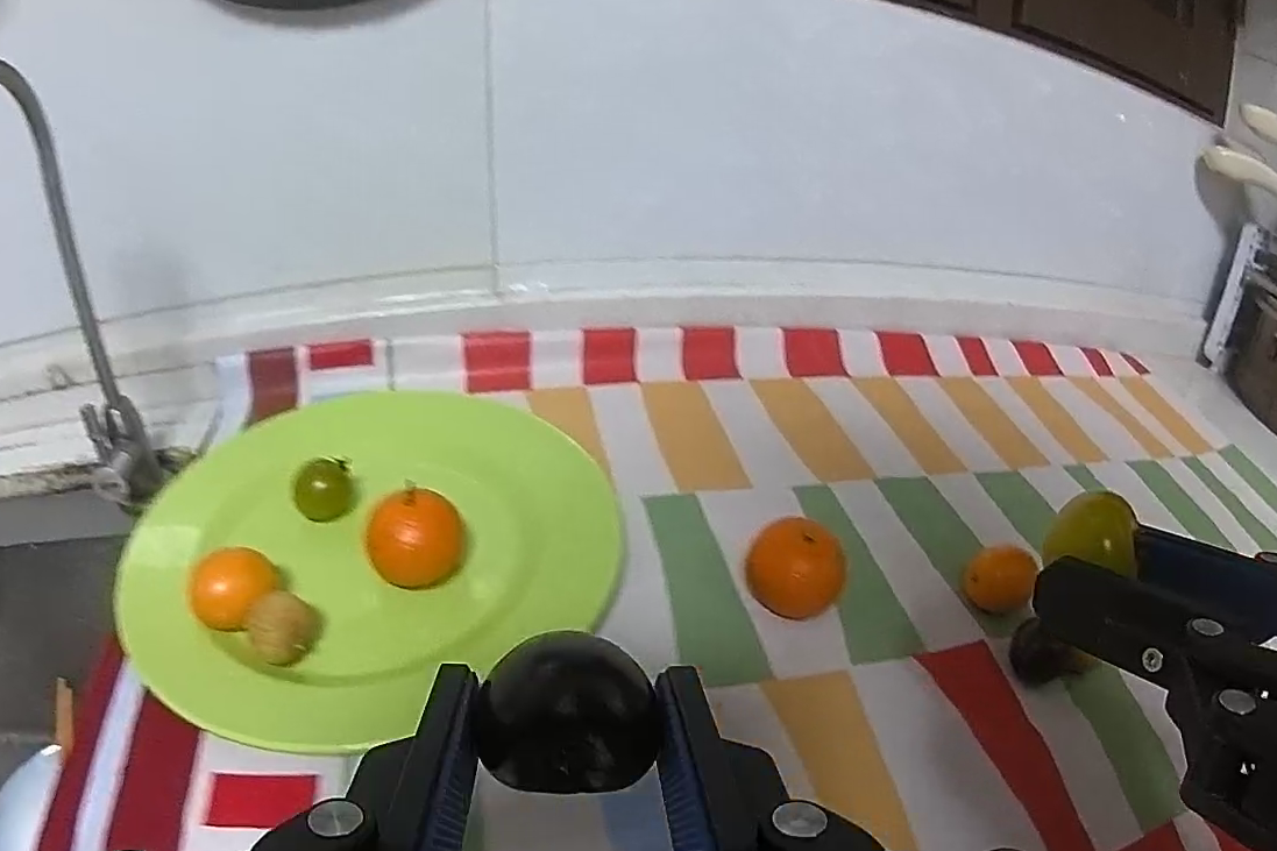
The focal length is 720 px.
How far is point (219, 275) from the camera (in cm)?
39.0
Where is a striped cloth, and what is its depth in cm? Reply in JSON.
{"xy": [807, 437], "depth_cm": 38.3}
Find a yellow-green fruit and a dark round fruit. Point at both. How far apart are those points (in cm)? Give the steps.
Yellow-green fruit: pixel (1087, 529), depth ≈ 13.9 cm
Dark round fruit: pixel (567, 714), depth ≈ 10.5 cm
Gap across the image ≈ 12.8 cm
Depth gap = 13.9 - 10.5 = 3.4 cm
Distance = √(gap across the image² + depth gap²) = √(12.8² + 3.4²) = 13.2 cm
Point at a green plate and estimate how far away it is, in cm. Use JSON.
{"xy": [552, 459], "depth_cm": 33.4}
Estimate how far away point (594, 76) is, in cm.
35.2
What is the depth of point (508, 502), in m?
0.32
